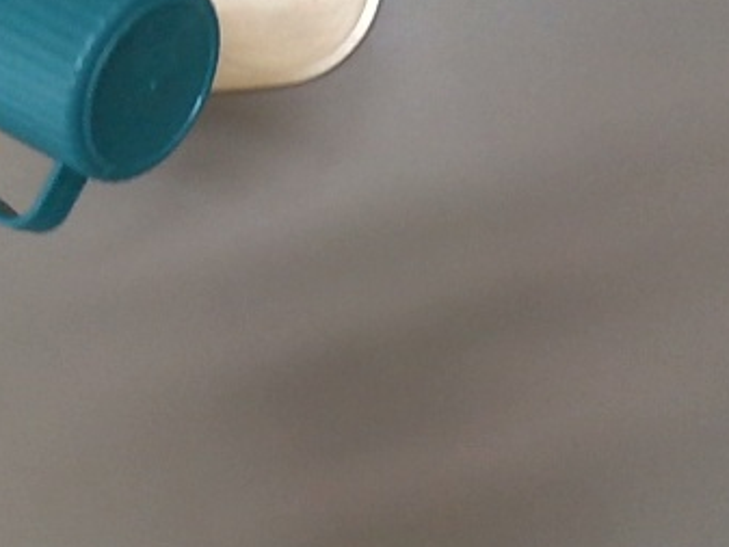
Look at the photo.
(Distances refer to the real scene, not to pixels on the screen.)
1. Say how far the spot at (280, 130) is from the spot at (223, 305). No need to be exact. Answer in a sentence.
The distance of the spot at (280, 130) from the spot at (223, 305) is about 121mm.
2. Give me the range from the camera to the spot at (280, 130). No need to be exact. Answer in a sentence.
From where the picture was taken, the spot at (280, 130) is about 532mm away.
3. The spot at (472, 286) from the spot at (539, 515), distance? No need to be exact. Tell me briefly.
Straight-line distance, the spot at (472, 286) to the spot at (539, 515): 179mm.
